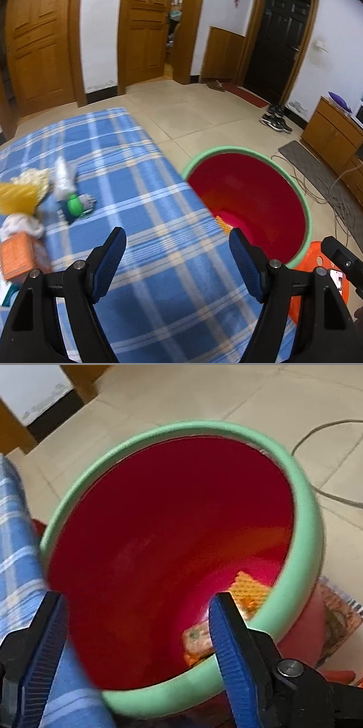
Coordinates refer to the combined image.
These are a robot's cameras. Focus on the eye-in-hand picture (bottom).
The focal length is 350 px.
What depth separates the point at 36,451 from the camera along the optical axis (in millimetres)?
1770

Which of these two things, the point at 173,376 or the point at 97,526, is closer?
the point at 97,526

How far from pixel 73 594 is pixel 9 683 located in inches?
10.72

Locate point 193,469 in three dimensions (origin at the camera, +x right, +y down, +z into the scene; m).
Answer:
(0.012, -0.074, 0.336)

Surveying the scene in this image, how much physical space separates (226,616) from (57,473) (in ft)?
5.103

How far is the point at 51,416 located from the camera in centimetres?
179.0

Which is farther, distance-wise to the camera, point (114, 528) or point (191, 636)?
point (191, 636)

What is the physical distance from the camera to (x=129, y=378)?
1.826 meters

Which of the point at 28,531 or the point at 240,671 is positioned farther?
the point at 28,531

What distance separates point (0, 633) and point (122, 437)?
1.336 meters

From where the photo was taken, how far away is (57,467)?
60.77 inches

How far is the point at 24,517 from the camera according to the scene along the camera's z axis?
332mm

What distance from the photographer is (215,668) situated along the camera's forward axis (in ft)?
0.565

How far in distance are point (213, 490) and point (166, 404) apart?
4.126ft

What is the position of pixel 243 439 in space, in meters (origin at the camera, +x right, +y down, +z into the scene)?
(0.051, -0.084, 0.270)

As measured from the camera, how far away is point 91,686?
0.625ft

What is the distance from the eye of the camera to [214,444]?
0.300 m
